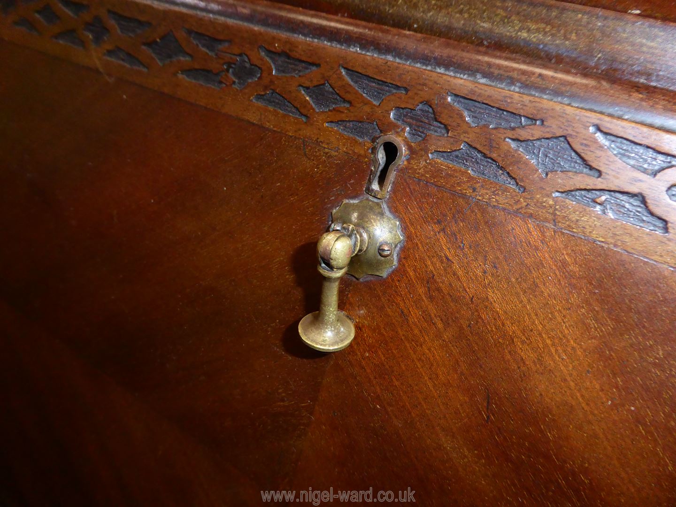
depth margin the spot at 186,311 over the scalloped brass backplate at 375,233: 5.5 cm
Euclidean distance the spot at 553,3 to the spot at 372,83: 5.7 cm
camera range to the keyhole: 20.7 cm
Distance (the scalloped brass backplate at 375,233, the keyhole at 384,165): 2.3 cm
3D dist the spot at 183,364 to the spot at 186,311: 2.7 cm
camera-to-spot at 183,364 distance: 27.4 cm
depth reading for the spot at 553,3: 17.7 cm
